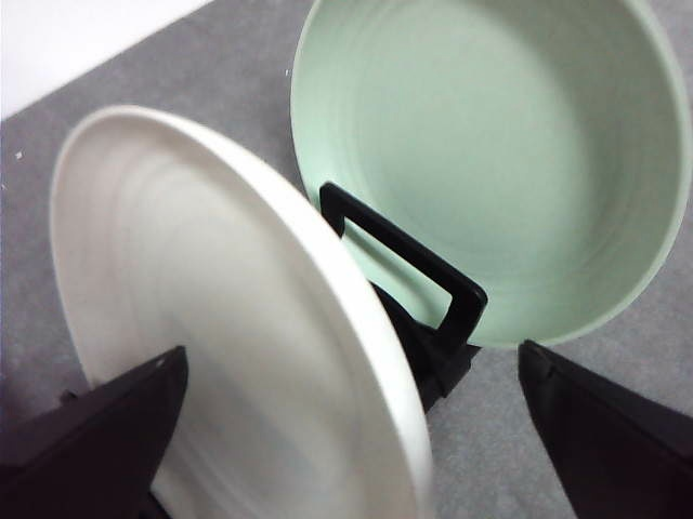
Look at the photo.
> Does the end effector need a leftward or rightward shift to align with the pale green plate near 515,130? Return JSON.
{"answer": "right"}
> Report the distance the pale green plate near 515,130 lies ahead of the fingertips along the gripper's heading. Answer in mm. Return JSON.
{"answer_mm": 122}
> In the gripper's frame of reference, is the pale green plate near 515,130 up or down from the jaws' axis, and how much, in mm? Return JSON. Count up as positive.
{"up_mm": 48}
